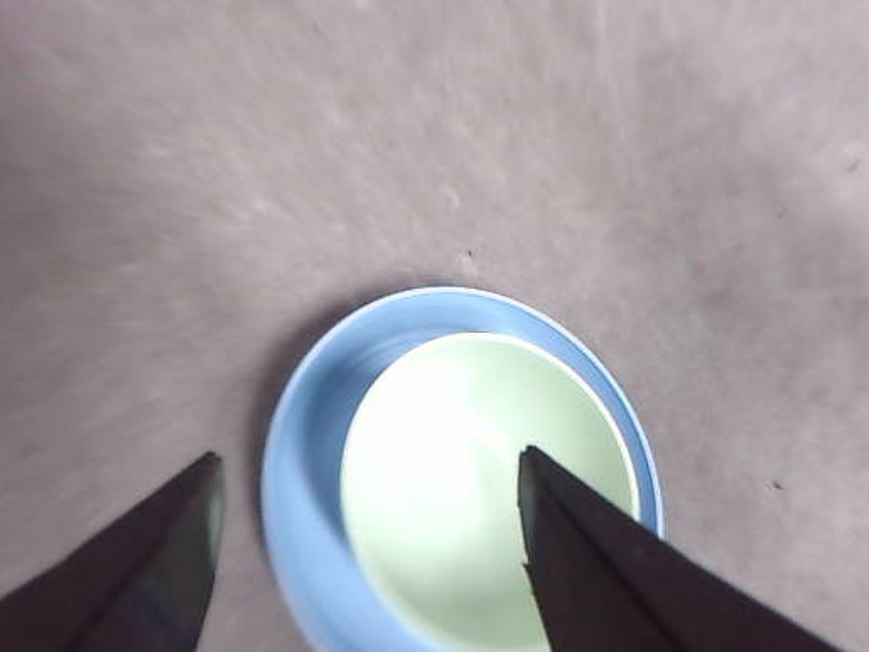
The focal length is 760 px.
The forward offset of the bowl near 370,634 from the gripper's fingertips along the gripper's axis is 15.9 cm.
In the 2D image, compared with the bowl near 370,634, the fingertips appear higher.
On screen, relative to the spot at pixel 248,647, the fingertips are higher.
